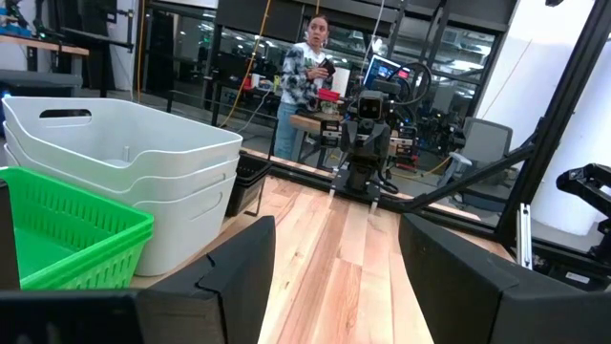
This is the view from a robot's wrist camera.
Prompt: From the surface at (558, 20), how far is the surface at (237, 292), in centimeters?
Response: 423.5 centimeters

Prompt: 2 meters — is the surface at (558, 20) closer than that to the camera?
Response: No

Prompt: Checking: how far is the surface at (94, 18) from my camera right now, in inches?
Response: 120.8 inches

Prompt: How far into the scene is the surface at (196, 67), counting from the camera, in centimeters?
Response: 364.9 centimeters

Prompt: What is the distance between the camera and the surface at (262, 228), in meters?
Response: 0.092 meters

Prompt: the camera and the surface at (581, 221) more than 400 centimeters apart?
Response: No

